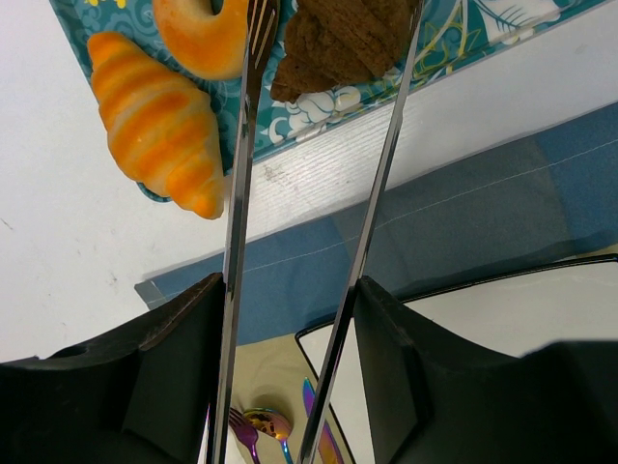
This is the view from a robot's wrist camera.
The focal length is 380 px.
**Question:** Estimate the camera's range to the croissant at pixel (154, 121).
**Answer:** I'd estimate 23.6 cm.

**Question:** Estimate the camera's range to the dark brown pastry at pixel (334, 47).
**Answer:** I'd estimate 20.3 cm.

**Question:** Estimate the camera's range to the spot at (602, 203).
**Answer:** I'd estimate 22.4 cm.

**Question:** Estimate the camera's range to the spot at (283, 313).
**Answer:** I'd estimate 30.7 cm.

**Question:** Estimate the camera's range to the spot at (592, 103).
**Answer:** I'd estimate 21.5 cm.

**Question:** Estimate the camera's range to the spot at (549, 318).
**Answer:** I'd estimate 23.9 cm.

